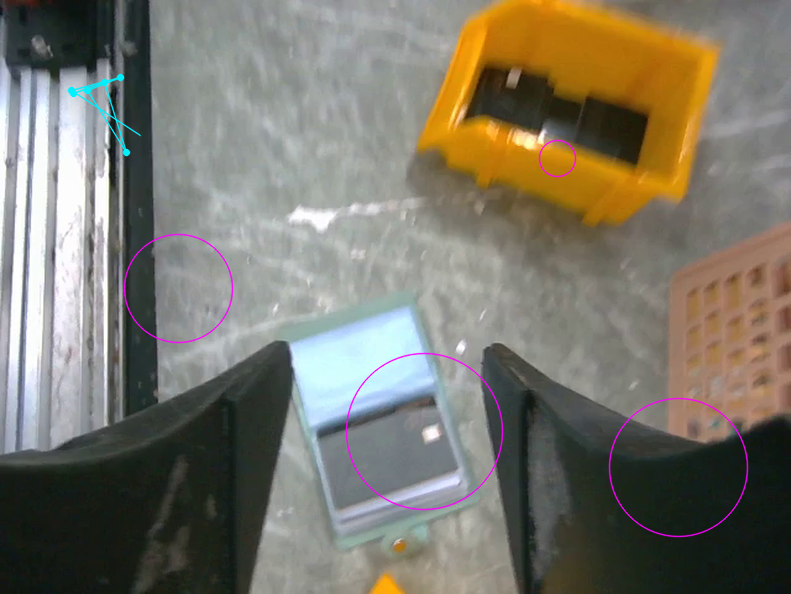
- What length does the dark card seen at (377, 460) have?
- 0.085 m
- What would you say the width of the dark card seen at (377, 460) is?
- 0.053 m
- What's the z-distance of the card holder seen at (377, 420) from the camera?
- 0.332 m
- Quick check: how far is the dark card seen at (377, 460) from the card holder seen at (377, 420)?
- 0.026 m
